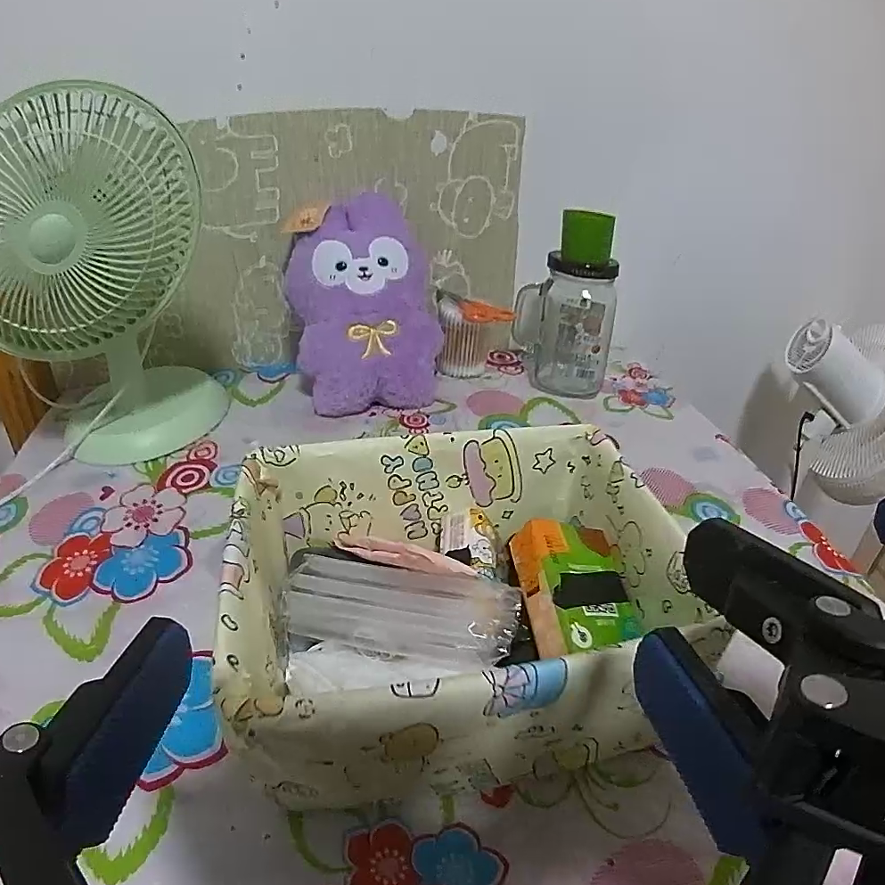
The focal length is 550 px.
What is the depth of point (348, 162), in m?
0.500
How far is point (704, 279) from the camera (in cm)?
64.1
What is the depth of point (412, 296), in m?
0.492
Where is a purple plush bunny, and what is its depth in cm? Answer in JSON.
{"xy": [356, 281], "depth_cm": 47.4}
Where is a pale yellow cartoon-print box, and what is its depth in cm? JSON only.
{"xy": [484, 727], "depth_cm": 16.7}
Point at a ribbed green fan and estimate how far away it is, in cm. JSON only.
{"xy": [69, 200], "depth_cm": 28.0}
